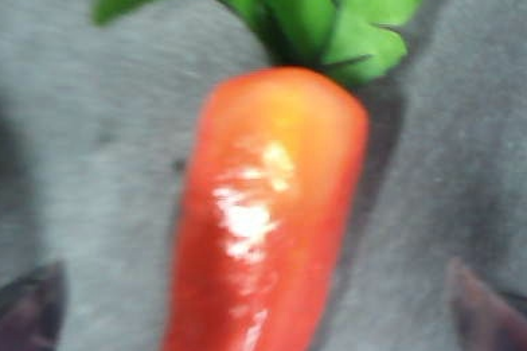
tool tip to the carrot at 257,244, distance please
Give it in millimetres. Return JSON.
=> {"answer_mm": 12}
